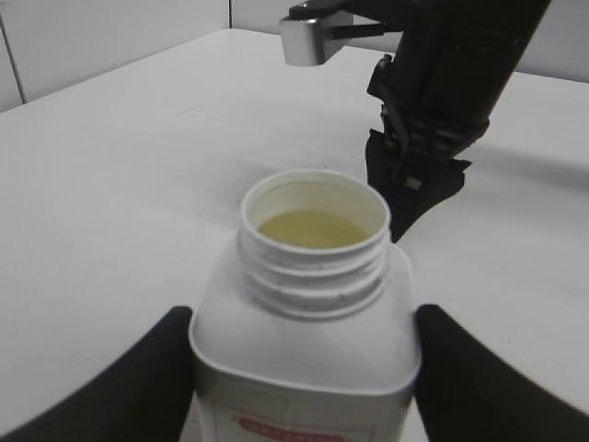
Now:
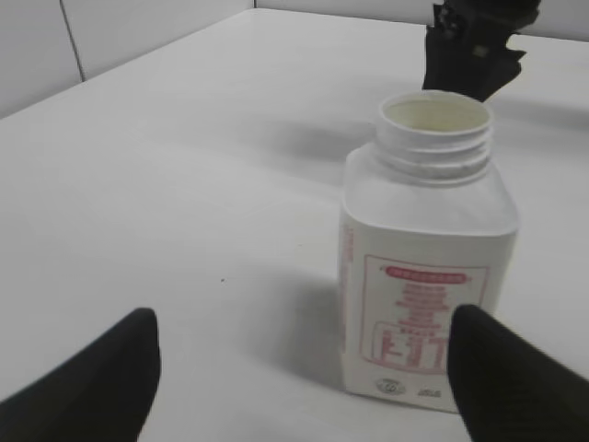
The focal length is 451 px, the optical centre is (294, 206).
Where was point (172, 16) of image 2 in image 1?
[134, 35]
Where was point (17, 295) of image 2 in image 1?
out of view
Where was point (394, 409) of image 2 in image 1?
out of view
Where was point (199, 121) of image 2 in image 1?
[140, 158]
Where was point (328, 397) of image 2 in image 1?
out of view
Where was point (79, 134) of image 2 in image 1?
out of view
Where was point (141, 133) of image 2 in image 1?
[70, 172]
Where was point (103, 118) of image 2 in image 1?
[32, 151]
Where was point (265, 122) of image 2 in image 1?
[215, 162]
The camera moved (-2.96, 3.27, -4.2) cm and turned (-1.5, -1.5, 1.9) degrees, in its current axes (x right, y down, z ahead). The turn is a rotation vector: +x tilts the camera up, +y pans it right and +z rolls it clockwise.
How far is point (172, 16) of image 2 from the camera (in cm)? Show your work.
Match in image 1: (134, 35)
Lens distortion: small
Corrected for the turn = (134, 35) rotated by (1.5, 1.5, -1.9) degrees = (140, 28)
Disparity in x = 140 − 172 = -32 px
Pixels from centre = 140 − 294 = -154 px
Depth = (focal length × move right − pixels from centre × move ahead) / disparity = (451 × (-2.96) − (-154) × (-4.2)) / (-32) = (-1334.96 − 646.8) / (-32) = -1981.76 / (-32) = 61.9 cm
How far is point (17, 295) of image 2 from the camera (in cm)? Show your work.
Match in image 1: out of view, so can't triangulate
Depth by eye ≈ 23.7 cm
